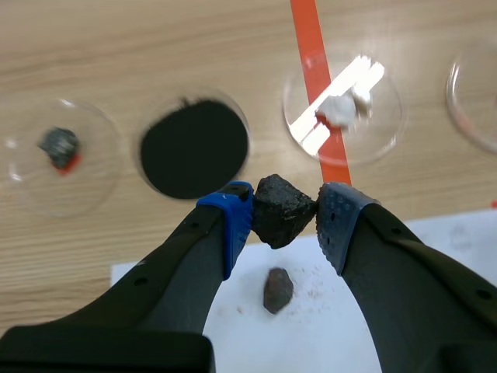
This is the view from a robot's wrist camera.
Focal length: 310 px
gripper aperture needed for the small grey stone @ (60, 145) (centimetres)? To grasp the small grey stone @ (60, 145), the gripper must open about 2.4 cm.
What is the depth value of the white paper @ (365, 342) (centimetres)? The z-distance from the camera to the white paper @ (365, 342) is 20.6 cm.
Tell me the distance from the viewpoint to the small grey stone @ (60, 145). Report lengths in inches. From the viewpoint of this photo, the small grey stone @ (60, 145) is 8.6 in away.
